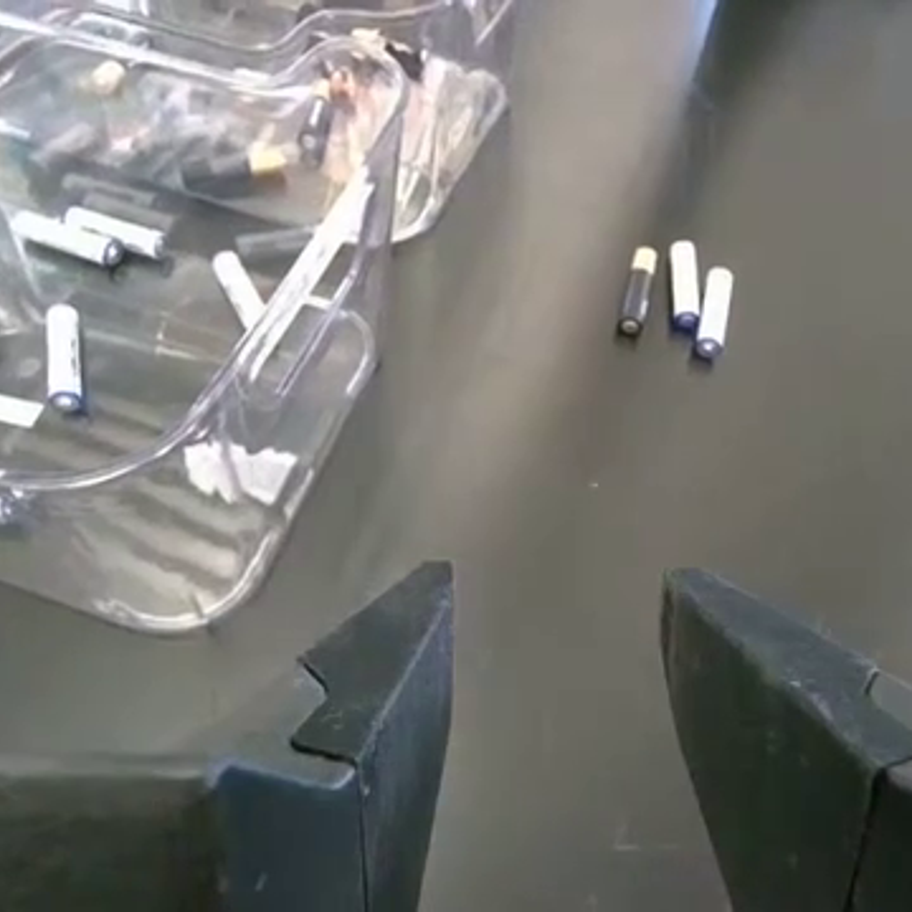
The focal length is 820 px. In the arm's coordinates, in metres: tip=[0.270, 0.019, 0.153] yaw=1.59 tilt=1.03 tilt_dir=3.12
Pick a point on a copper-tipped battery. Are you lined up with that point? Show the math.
Copper-tipped battery: at (637, 300)
Spot straight below the gripper: (489, 865)
Error right in the image ≈ 0.059 m
Error up in the image ≈ 0.206 m
Image right, in the arm's axes = (cos(yaw), sin(yaw)) = (cos(1.59), sin(1.59)) = (-0.019, 1.000)
Image up, in the arm's axes = (-sin(yaw), cos(yaw)) = (-1.000, -0.019)
Move = error right * image right + error up * image up = 0.059 * (-0.019, 1.000) + 0.206 * (-1.000, -0.019) = (-0.207, 0.055) m
Target = tip + move = (0.270, 0.019) + (-0.207, 0.055) = (0.063, 0.074) m
Length of the move = sqrt((-0.207)^2 + 0.055^2) = 0.214 m
Lined up (within 0.02 m)? 0.214 >= 0.02, so no
